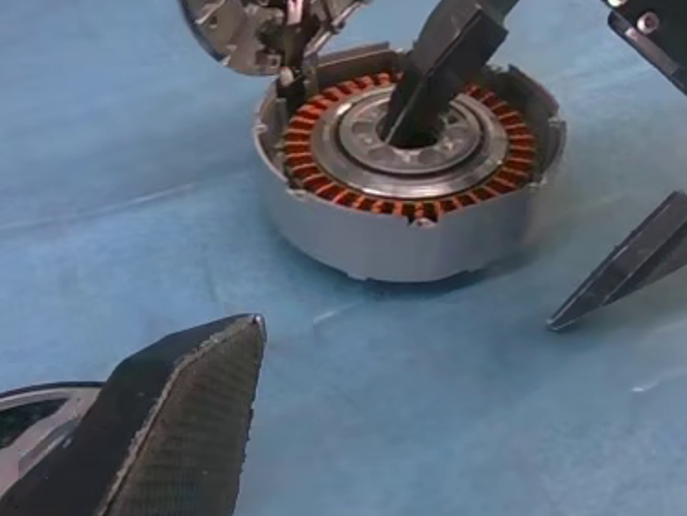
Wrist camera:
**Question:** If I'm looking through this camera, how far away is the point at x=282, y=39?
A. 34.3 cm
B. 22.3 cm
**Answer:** B.

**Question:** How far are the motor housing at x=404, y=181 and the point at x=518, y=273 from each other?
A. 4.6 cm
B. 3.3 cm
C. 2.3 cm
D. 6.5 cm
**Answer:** A.

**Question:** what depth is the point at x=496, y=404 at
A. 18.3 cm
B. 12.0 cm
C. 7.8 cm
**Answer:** A.

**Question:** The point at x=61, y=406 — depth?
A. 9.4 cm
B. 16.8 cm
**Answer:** B.

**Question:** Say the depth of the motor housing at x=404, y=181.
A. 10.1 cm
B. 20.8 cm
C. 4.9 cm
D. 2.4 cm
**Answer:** B.

